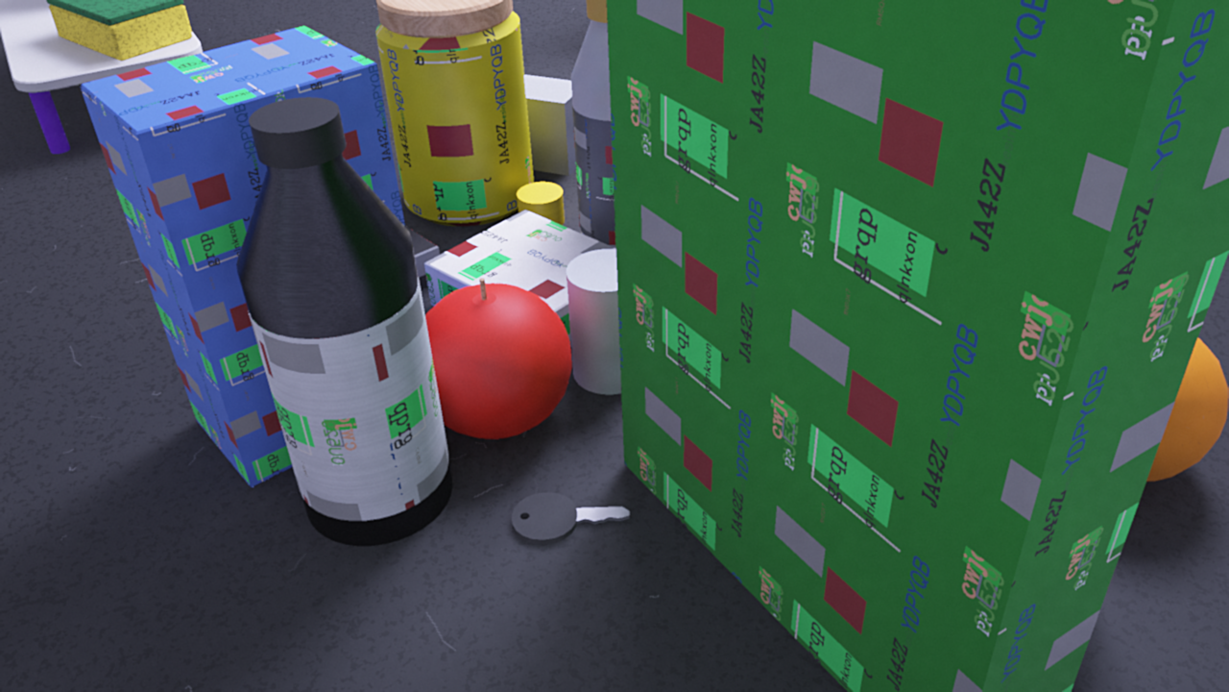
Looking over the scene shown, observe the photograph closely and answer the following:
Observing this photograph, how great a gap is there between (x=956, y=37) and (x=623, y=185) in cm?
16.7

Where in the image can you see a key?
(556,517)

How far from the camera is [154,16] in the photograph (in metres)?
0.74

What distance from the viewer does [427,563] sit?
0.42 meters

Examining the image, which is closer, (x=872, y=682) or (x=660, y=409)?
(x=872, y=682)

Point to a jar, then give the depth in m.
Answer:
(456, 107), 0.596 m

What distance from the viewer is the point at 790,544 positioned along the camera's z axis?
363 mm

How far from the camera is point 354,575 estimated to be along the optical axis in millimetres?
417

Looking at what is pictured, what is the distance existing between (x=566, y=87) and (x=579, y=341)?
259mm

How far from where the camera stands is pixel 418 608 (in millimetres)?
402

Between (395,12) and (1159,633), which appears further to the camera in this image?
(395,12)

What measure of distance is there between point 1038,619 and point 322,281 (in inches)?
9.87

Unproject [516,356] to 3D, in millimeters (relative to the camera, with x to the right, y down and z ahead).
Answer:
(-42, 4, 442)

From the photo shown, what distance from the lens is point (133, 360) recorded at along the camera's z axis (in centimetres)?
54.2

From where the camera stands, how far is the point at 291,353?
37.4cm

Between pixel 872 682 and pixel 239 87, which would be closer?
pixel 872 682

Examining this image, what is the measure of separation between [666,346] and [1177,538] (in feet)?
0.73

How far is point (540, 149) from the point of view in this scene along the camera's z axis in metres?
0.70

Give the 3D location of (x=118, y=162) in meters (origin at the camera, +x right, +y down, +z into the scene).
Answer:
(-0.192, -0.071, 0.403)
